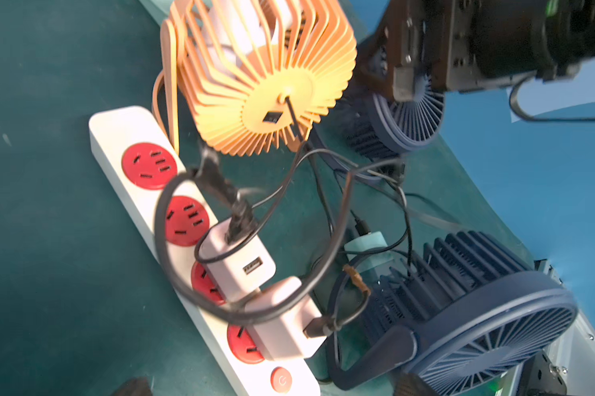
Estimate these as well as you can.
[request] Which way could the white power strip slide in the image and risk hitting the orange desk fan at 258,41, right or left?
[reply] right
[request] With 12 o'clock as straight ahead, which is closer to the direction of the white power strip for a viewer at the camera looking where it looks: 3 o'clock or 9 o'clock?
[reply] 9 o'clock
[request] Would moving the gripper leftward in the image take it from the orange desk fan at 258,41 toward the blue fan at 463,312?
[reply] no
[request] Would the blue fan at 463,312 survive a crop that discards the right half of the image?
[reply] no
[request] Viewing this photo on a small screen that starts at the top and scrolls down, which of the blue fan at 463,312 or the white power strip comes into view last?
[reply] the blue fan
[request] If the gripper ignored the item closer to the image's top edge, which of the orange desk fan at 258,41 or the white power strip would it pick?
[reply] the white power strip
